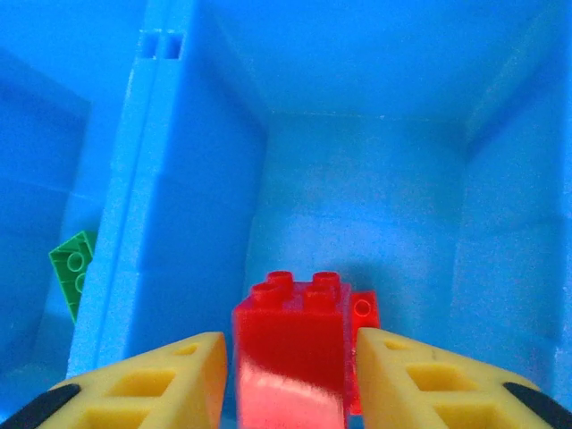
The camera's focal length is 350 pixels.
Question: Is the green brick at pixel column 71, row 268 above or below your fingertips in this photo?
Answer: Above

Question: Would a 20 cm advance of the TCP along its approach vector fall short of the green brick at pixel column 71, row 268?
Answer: No

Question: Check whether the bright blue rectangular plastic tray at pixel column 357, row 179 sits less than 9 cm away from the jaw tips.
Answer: No

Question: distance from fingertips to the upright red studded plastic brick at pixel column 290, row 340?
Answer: About 0.3 cm

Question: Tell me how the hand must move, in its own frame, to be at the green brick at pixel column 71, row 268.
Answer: Left: 14.5 cm; down: 6.0 cm; forward: 12.6 cm

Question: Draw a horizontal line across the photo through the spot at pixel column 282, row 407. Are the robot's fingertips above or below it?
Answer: Above

